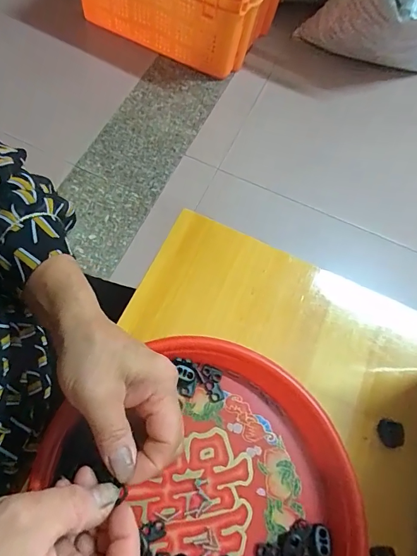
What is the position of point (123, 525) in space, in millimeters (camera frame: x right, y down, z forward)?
(-49, 136, 222)

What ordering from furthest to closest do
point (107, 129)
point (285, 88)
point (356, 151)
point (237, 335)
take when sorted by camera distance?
1. point (356, 151)
2. point (285, 88)
3. point (107, 129)
4. point (237, 335)

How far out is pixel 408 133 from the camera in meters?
1.421

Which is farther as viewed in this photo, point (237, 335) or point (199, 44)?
point (199, 44)

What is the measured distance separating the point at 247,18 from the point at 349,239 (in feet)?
2.099

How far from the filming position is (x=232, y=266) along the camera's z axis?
39.9cm

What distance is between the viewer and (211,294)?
1.287 feet

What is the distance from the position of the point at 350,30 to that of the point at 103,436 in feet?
4.654

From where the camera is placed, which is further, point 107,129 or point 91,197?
point 107,129

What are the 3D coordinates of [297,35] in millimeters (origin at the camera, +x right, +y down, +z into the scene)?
(318, -892, 1429)

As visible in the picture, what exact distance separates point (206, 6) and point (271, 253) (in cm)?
92.6

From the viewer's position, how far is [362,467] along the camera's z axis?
35.6 cm

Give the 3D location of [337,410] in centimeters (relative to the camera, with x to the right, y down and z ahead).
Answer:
(10.7, 11.3, 36.6)

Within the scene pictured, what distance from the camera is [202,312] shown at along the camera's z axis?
386 mm

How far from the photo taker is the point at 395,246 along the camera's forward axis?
42.61 inches

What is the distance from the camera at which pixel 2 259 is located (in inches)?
11.75

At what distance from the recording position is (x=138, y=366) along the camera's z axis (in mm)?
241

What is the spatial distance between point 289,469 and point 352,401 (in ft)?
0.271

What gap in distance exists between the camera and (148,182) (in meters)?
1.032

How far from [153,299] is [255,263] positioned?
0.354ft

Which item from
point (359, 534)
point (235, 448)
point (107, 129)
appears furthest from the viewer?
point (107, 129)

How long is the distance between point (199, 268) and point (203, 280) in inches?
0.52

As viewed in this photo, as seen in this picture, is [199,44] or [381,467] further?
[199,44]
